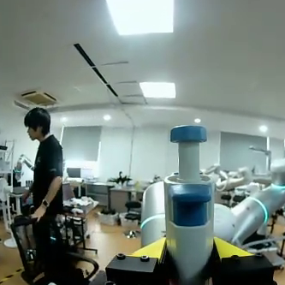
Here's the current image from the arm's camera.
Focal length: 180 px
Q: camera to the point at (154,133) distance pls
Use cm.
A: 541.0
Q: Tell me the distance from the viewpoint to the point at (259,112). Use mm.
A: 3407
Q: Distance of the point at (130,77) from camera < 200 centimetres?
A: no
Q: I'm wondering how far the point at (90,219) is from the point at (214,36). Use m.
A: 4.088
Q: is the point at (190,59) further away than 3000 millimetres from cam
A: no
